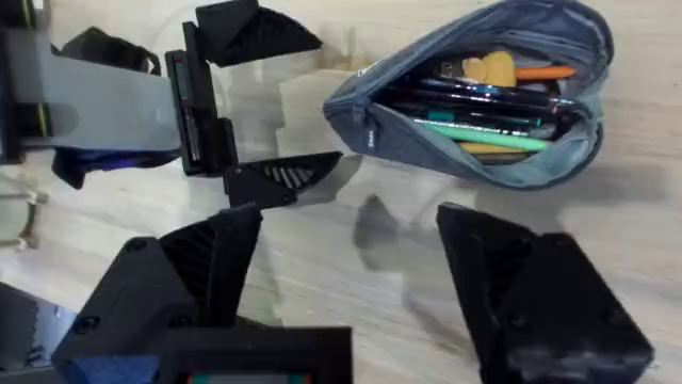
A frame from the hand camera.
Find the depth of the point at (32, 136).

226 millimetres

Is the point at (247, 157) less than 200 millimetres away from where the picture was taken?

no

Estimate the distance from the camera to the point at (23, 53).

223 millimetres

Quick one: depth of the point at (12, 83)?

216 millimetres

